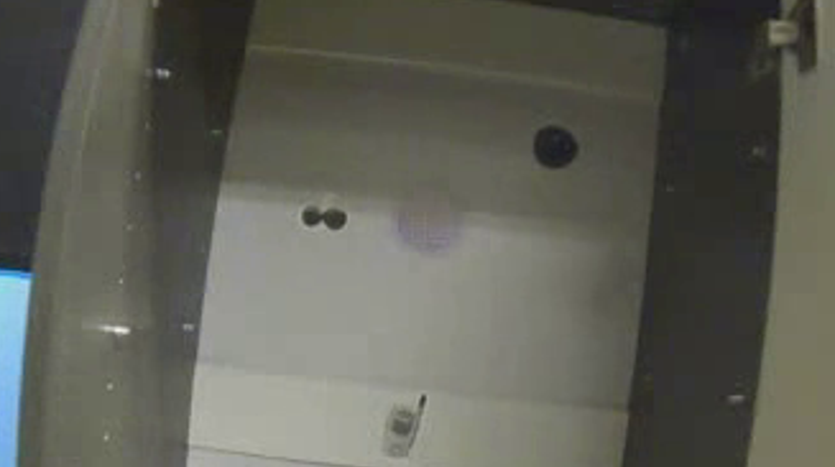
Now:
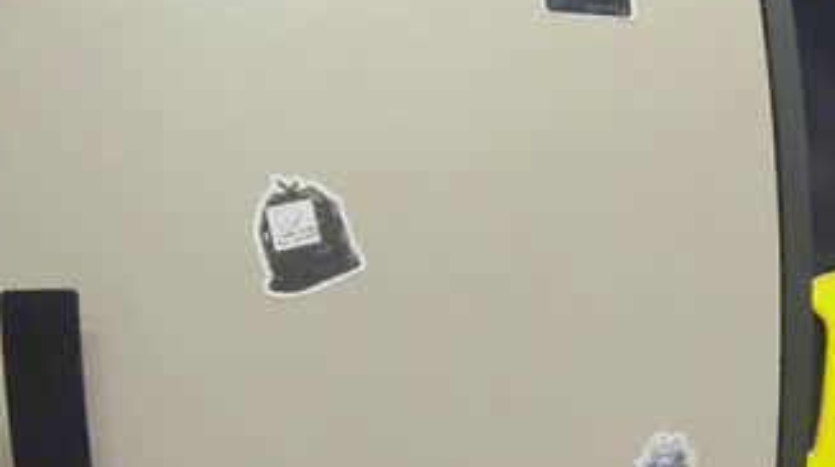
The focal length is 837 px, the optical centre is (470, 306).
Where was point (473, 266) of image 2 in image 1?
moved
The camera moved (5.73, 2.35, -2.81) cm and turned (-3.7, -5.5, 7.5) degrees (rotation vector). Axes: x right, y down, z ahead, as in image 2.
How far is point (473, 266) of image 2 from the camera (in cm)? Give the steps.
In image 1: it moved, so can't triangulate
Estimated depth ~ 28.6 cm
